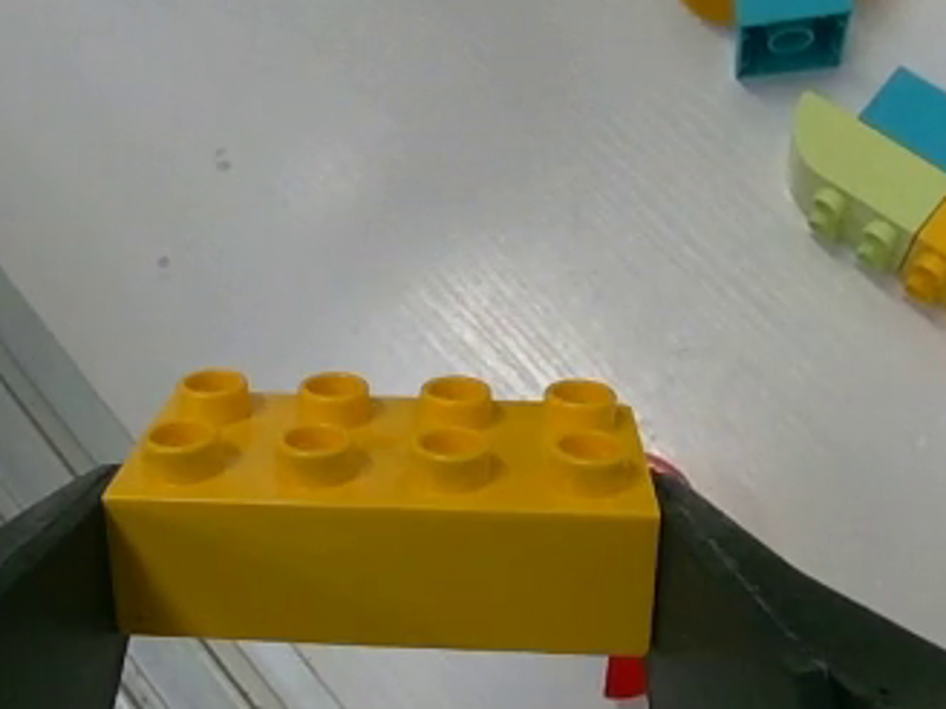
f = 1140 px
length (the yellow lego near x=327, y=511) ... 2.5 in
